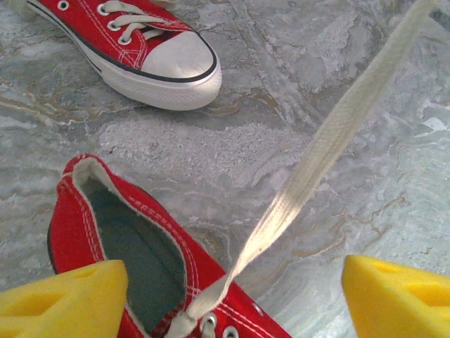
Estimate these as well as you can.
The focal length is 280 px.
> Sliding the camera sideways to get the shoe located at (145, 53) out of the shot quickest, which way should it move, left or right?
right
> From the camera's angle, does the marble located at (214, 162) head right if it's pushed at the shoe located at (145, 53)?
no
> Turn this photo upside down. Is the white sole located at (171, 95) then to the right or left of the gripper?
right
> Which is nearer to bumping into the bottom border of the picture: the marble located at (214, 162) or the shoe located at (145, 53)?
the marble
